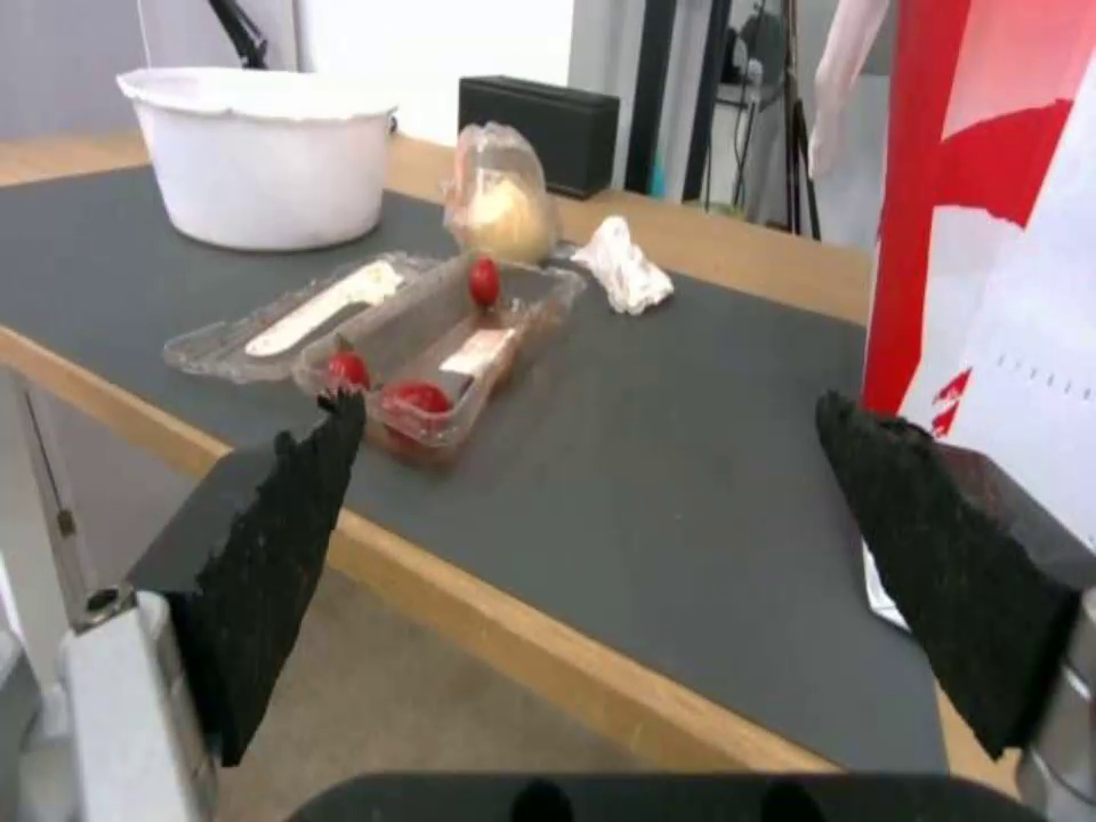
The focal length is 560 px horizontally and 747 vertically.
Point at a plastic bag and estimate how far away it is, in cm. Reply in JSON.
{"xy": [500, 209], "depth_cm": 49.1}
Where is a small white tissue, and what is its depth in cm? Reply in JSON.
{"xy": [634, 283], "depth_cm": 47.2}
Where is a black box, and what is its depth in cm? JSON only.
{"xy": [569, 123], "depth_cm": 73.8}
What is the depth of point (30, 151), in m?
0.619
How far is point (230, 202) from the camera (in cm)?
45.3
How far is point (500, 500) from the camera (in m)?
0.286
